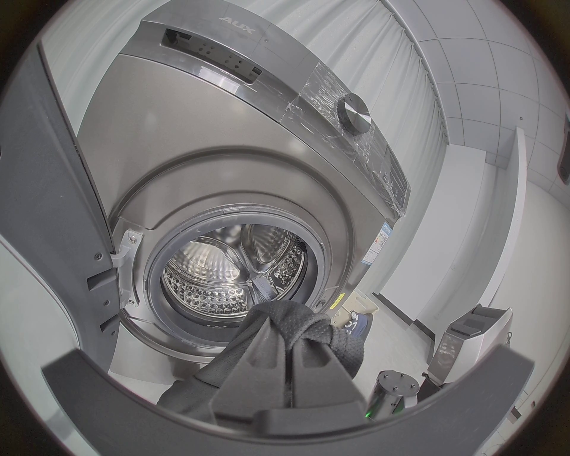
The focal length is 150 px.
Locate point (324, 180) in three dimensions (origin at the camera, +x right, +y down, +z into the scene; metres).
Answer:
(0.059, -0.071, 0.217)

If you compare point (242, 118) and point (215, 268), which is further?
point (215, 268)

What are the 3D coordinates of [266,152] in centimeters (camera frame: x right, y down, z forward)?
(-2.2, -8.9, 17.1)

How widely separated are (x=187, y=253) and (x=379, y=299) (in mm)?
2565

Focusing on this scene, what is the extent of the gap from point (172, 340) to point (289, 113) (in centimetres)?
43.5

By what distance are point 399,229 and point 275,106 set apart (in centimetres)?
195.9

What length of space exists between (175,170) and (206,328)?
1.100 ft

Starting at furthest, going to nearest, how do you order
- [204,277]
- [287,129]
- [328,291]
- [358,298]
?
[358,298] > [204,277] > [328,291] > [287,129]

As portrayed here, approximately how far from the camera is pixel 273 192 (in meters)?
0.20

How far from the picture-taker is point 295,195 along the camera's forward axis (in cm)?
21.8

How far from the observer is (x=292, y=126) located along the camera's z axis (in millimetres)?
164

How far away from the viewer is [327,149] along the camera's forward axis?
0.637ft

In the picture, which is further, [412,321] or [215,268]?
[412,321]

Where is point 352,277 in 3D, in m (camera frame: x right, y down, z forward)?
(0.172, 0.126, 0.362)

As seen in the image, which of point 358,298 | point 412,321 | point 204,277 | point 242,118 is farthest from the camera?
point 412,321

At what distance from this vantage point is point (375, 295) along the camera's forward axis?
2.06 m

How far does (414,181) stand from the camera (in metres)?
1.32

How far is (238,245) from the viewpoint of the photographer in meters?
0.53

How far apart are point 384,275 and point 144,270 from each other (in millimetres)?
2539

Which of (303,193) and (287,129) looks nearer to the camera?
(287,129)

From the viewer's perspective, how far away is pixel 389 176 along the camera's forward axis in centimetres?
26.9

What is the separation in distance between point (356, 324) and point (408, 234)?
1.86 metres

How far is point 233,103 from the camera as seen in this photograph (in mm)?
130
